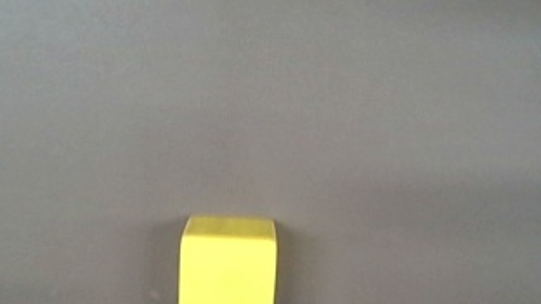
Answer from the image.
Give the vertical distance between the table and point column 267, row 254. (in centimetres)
roughly 4.9cm
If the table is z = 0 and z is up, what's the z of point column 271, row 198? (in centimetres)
roughly 0.0cm
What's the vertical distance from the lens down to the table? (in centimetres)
roughly 38.1cm
